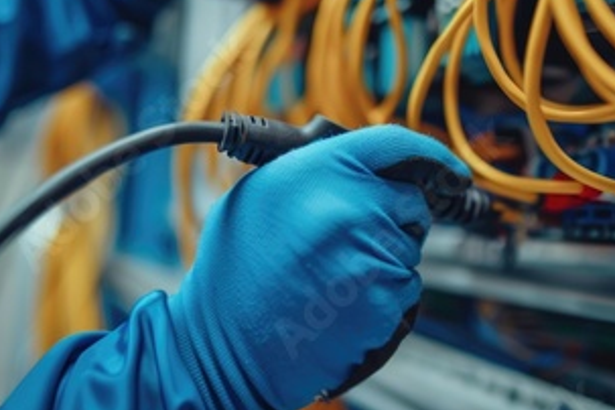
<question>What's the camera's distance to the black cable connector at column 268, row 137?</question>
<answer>14.1 inches</answer>
